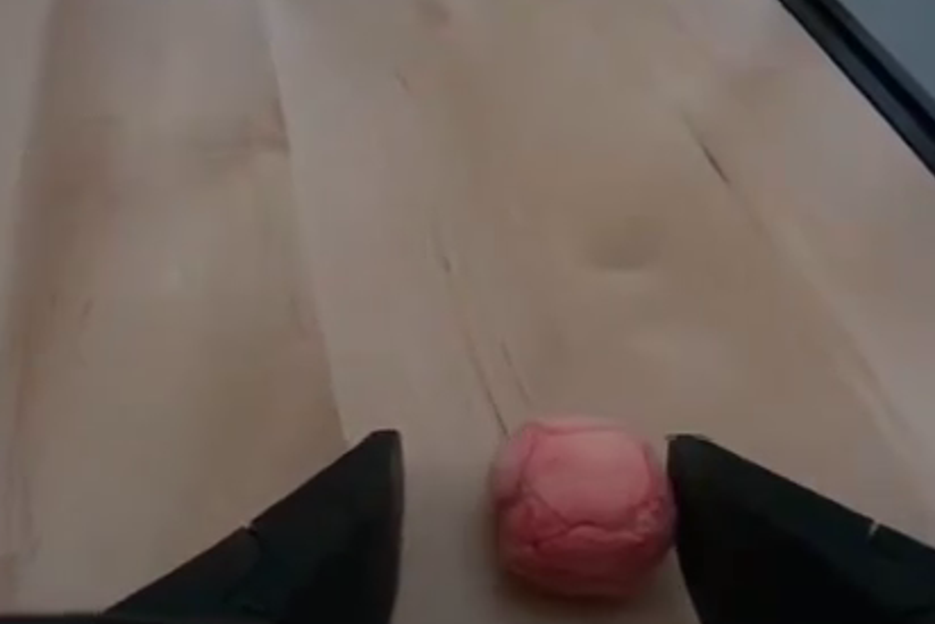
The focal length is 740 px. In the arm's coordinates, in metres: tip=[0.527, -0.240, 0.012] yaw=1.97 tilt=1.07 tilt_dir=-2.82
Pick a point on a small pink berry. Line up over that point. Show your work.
Small pink berry: at (582, 507)
Going straight down, the gripper lands at: (535, 474)
Error right in the picture ≈ 0.005 m
Error up in the picture ≈ -0.009 m
Picture right, in the arm's axes = (cos(yaw), sin(yaw)) = (cos(1.97), sin(1.97)) = (-0.389, 0.921)
Picture up, in the arm's axes = (-sin(yaw), cos(yaw)) = (-0.921, -0.389)
Move = error right · picture right + error up · picture up = 0.005 · (-0.389, 0.921) + (-0.009) · (-0.921, -0.389) = (0.006, 0.008) m
Target = tip + move = (0.527, -0.240) + (0.006, 0.008) = (0.533, -0.232) m
Length of the move = √(0.006² + 0.008²) = 0.010 m
Lined up before moving (within 0.02 m)? 0.010 < 0.02, so yes
